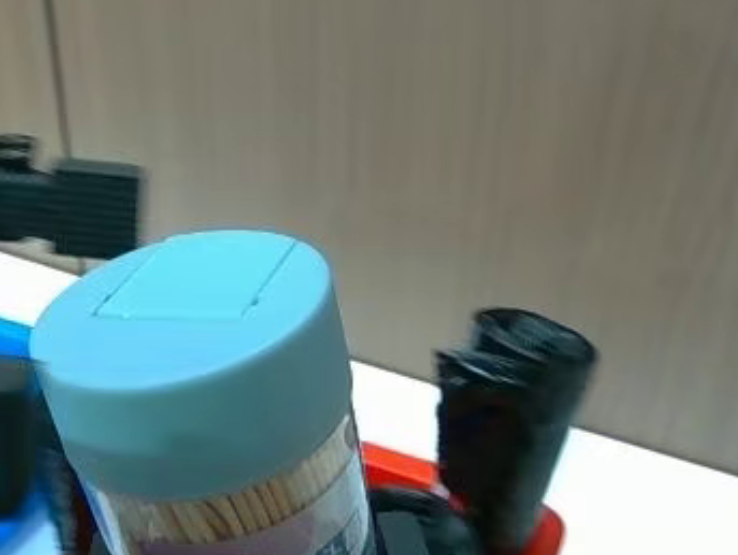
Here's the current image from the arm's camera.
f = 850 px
* **pixel <663, 269> range from camera:** 48.7cm
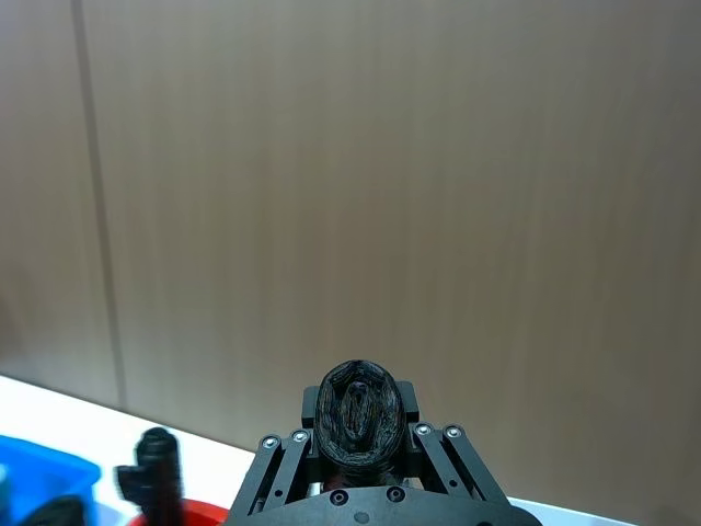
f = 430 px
* **pixel <375, 190> range from camera:** 45.7cm
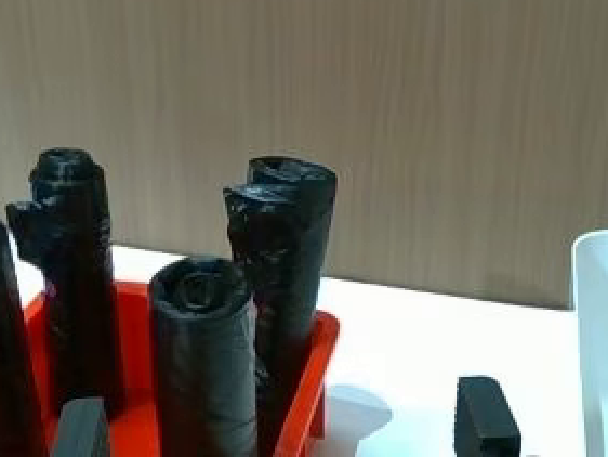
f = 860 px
* **pixel <338, 442> range from camera:** 50.5cm
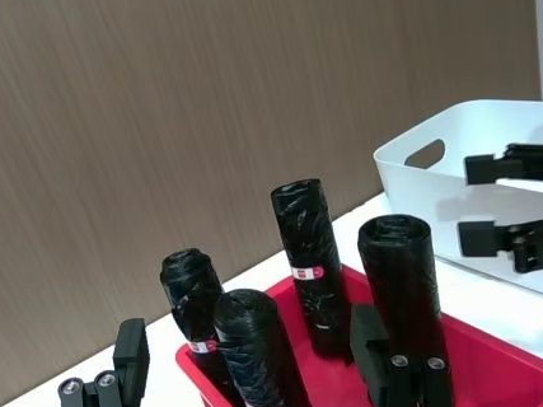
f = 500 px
* **pixel <230, 196> range from camera:** 62.3cm
